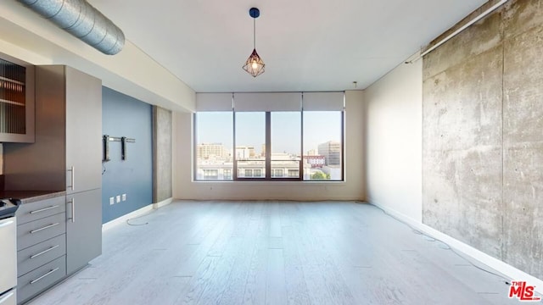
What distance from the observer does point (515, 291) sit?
2.24 metres

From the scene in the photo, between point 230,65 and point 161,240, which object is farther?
point 230,65

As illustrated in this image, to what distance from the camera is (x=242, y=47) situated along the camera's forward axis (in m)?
3.73

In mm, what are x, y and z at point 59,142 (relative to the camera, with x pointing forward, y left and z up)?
(2422, 2068, 95)

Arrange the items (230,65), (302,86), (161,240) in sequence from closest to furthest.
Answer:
(161,240), (230,65), (302,86)

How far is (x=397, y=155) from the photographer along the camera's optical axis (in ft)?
15.5

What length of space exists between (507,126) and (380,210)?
319cm

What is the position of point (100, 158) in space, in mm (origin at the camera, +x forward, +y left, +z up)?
(2877, 1984, -74)

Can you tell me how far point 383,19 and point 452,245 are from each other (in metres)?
3.01

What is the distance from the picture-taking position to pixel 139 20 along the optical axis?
297cm

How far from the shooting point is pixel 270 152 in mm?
6656

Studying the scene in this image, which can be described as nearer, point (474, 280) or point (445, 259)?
point (474, 280)

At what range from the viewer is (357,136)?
638 centimetres

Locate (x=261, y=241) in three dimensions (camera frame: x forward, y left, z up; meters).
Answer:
(3.47, 0.14, -1.25)

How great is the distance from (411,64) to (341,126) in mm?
2545

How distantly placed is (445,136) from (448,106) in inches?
16.2

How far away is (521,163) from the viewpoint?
93.2 inches

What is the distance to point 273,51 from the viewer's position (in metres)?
3.89

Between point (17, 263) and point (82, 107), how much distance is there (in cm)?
151

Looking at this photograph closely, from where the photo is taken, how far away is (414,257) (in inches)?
116

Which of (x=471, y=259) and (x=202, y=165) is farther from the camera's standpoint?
(x=202, y=165)

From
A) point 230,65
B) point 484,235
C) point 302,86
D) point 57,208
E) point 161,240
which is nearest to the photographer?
point 57,208

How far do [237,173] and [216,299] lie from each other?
463 centimetres
